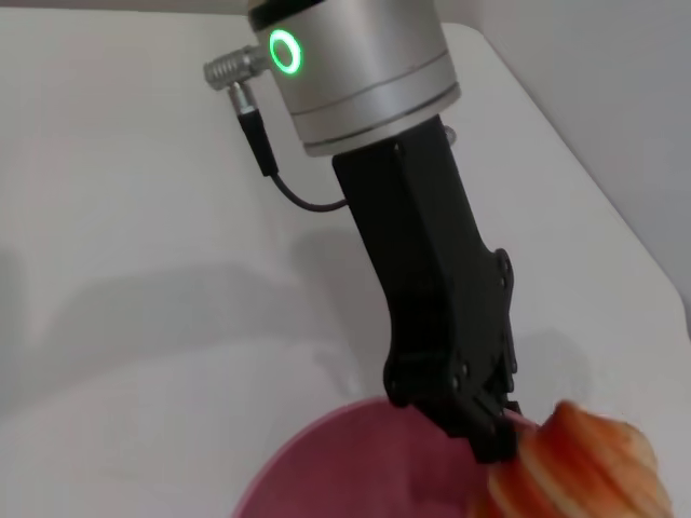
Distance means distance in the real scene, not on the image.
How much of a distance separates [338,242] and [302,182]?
0.059 meters

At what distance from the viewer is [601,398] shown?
39.7cm

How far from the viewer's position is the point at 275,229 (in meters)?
0.429

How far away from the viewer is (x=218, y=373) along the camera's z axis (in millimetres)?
350

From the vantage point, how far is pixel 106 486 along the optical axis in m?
0.304

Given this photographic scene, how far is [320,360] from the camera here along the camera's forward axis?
0.369m

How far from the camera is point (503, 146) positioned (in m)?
0.546

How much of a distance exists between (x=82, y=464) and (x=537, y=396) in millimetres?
248

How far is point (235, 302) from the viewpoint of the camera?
38.3cm

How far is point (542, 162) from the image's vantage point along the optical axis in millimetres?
543

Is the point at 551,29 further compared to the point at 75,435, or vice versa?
the point at 551,29

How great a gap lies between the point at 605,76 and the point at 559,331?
226mm

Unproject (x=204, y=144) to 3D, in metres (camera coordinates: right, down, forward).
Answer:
(-0.106, -0.083, 0.468)

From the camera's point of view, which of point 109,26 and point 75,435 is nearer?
point 75,435

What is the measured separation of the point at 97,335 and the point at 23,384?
0.043 m

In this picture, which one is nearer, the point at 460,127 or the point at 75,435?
the point at 75,435

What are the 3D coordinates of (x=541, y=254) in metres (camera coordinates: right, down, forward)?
(0.135, -0.005, 0.469)

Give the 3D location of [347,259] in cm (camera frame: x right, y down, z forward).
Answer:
(-0.4, -0.1, 42.4)

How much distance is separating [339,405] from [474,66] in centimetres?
39.5

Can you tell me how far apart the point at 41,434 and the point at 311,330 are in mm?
147

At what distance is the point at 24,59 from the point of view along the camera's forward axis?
48.6 centimetres
